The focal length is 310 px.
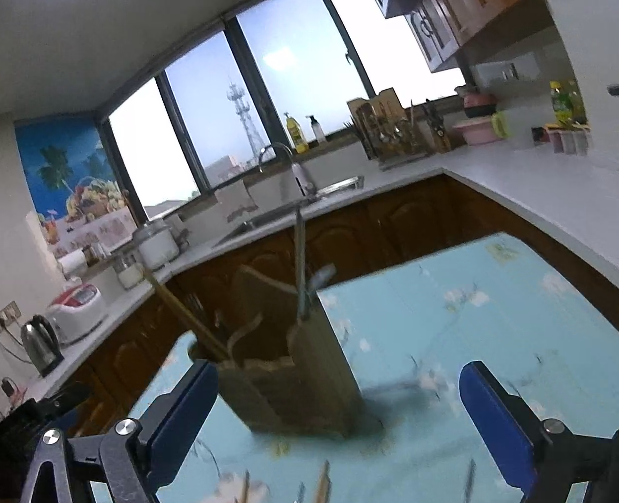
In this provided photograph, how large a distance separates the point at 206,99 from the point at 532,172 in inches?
81.24

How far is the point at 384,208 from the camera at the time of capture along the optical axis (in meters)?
1.240

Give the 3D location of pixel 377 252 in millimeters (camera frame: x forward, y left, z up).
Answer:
(1312, -294, -4)

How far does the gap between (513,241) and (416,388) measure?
361mm

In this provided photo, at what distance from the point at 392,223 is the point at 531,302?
3.126 feet

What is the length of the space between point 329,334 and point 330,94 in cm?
185.0

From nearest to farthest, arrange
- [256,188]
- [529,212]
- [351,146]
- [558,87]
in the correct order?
[529,212]
[558,87]
[351,146]
[256,188]

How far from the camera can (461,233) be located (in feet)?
3.941

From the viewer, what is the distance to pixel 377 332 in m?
0.424

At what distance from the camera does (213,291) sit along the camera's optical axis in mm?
1540

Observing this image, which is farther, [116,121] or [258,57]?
[116,121]

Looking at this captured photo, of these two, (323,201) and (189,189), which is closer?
(323,201)

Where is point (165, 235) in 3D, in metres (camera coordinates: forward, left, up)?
(1.867, 0.951, 0.119)

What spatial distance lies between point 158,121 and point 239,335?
233.6cm

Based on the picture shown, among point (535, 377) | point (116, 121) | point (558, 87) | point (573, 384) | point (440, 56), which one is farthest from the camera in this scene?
point (116, 121)

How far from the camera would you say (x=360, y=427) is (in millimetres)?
280

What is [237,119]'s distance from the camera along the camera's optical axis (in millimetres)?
1946

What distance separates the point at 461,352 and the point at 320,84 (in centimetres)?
189.6

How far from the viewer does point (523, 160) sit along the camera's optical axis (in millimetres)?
755

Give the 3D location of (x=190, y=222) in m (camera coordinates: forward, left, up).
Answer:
(2.066, 0.853, 0.212)

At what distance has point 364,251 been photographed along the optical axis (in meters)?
1.320

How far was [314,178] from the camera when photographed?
178.8 centimetres

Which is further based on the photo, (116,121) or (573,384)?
(116,121)
